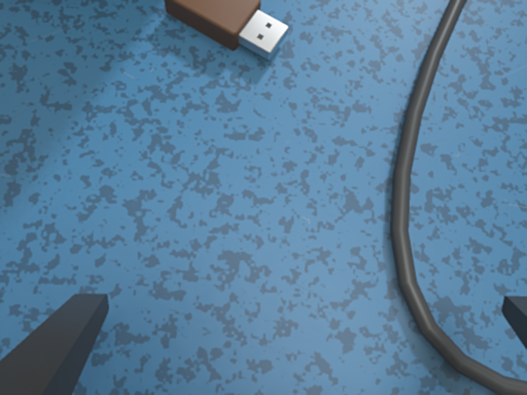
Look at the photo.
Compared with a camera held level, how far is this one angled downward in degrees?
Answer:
72
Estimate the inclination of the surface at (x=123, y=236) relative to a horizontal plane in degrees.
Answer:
0
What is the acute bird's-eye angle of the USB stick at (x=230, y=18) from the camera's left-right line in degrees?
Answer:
31
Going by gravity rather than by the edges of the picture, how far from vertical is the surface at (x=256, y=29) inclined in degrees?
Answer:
90
